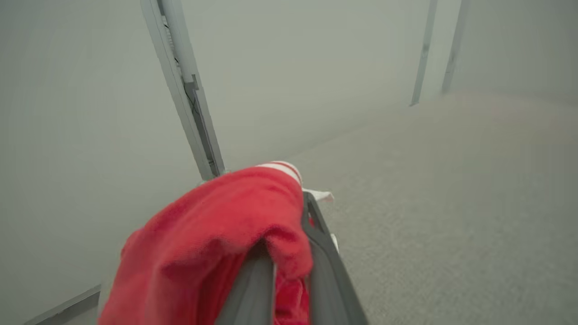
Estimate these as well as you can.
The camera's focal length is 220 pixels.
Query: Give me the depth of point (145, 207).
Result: 55.0 centimeters.
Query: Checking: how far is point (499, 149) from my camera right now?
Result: 35.5 centimeters.
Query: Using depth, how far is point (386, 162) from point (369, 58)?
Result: 58.3 centimeters.
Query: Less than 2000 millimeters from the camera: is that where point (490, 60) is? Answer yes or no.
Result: Yes.
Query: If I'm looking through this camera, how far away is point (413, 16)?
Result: 80.1 centimeters.
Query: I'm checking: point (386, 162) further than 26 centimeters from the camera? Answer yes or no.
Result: Yes.
